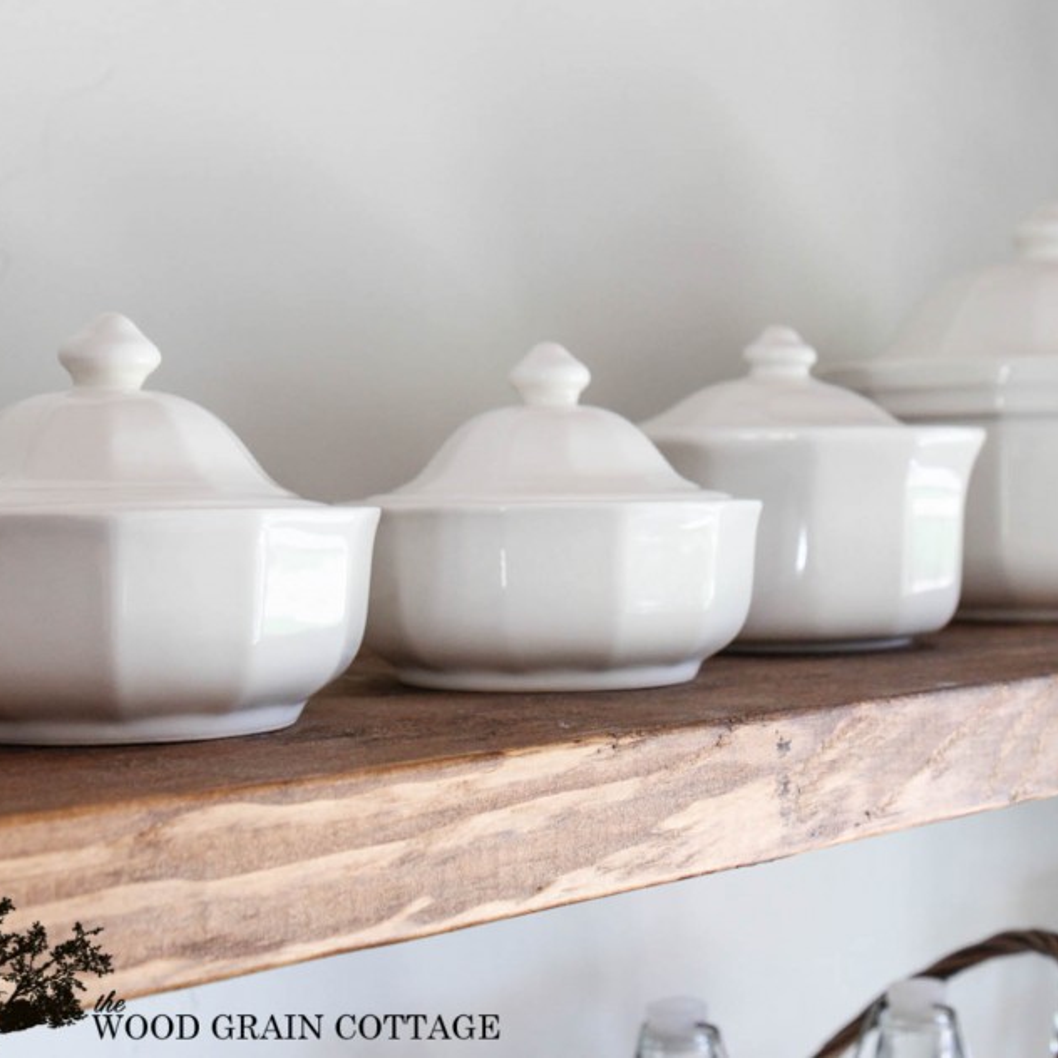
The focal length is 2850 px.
Q: From this photo, how wide is the ceramic lid knob at column 109, row 354?
A: The ceramic lid knob at column 109, row 354 is approximately 2.9 cm in width.
Q: What's the as-the-crow-flies distance from the wicker basket handle at column 983, row 955 to the ceramic lid knob at column 109, row 354?
A: Measured point to point, the wicker basket handle at column 983, row 955 and the ceramic lid knob at column 109, row 354 are 54.2 cm apart.
Q: How far is the ceramic lid knob at column 109, row 354 from where the picture was taken?
A: The ceramic lid knob at column 109, row 354 is at a depth of 83.6 cm.
